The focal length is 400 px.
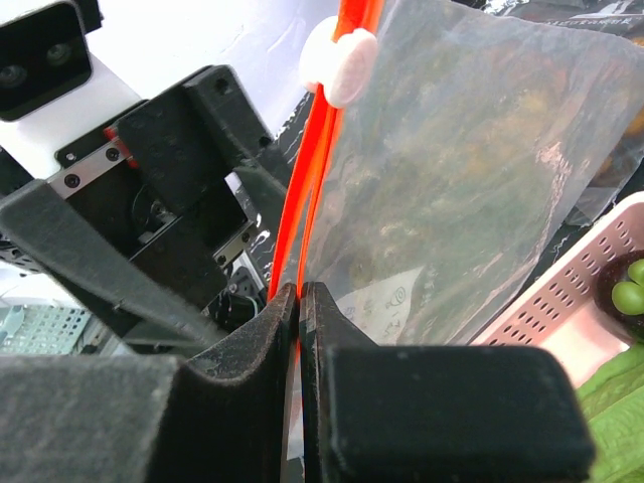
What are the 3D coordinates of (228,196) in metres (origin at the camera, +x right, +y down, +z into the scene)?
(-0.053, -0.027, 0.222)

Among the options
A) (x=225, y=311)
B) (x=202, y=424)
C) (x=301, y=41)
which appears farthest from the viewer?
(x=301, y=41)

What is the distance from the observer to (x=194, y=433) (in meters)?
0.043

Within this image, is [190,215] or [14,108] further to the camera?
[190,215]

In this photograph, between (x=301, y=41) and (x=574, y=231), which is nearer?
(x=574, y=231)

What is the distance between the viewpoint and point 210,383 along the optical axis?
0.141 feet

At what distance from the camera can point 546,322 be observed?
0.313 m

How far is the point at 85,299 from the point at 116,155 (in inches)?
2.47

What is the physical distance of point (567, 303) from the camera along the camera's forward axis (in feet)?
1.003

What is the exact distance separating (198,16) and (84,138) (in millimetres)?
544

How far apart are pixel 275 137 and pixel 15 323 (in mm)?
778

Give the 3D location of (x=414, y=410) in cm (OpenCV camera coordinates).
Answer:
(0.7, 1.3, 3.1)

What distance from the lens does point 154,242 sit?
0.595 feet

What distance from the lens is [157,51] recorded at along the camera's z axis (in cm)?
60.9

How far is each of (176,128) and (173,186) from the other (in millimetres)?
27

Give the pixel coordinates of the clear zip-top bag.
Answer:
(387,297)

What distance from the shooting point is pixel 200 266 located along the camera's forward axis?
0.201 metres

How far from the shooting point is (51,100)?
162 mm
